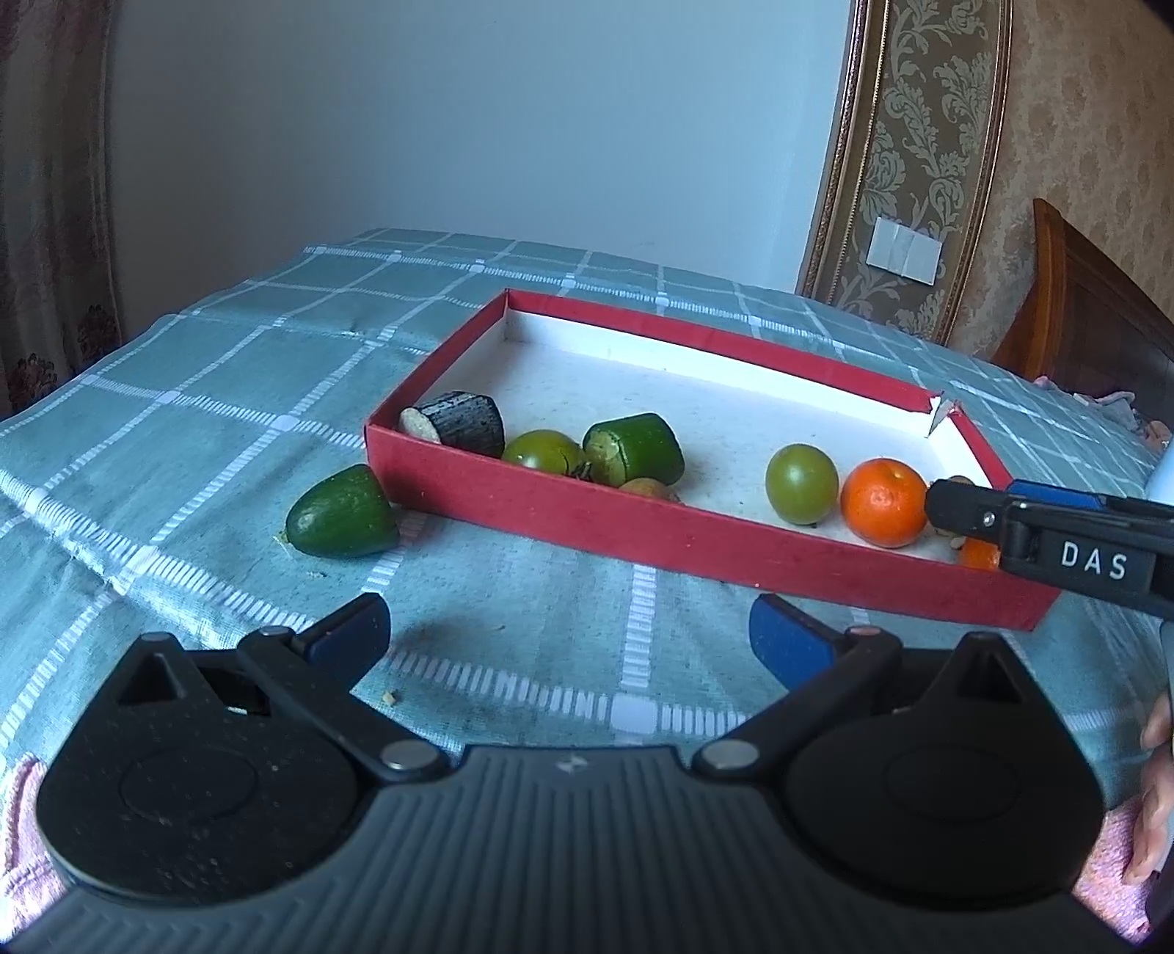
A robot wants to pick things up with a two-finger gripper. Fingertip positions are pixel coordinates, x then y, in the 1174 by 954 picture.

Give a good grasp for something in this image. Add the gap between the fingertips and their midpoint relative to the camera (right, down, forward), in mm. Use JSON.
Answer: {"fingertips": [[273, 541], [418, 545]], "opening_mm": 53, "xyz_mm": [-78, 27, 176]}

